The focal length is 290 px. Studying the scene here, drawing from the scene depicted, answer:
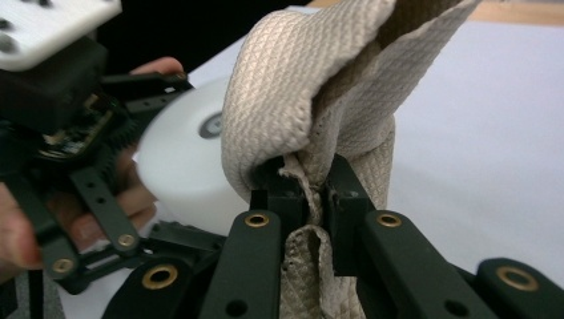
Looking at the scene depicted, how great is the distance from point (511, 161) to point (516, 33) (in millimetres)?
187

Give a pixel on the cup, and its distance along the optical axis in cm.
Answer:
(189, 165), 12.3 cm

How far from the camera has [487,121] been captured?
24.0 centimetres

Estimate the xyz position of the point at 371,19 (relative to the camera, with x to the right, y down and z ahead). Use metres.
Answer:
(0.020, -0.031, 0.064)

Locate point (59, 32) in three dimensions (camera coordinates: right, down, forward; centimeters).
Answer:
(-8.9, -5.1, 11.6)

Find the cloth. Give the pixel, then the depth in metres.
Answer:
(313, 120), 0.077 metres

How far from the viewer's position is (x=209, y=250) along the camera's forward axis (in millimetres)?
120

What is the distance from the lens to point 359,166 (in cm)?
11.8

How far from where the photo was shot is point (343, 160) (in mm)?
98

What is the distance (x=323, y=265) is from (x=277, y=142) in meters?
0.04

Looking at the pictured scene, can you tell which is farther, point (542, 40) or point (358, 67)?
point (542, 40)

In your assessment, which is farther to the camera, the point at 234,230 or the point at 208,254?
the point at 208,254

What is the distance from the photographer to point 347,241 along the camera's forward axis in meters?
0.08

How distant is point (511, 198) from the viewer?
0.19 metres

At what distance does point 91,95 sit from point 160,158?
58mm

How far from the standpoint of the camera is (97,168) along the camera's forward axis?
0.14 meters

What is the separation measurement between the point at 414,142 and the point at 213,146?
188mm

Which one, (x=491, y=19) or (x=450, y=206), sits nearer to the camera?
(x=450, y=206)

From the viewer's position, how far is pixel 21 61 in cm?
10.7
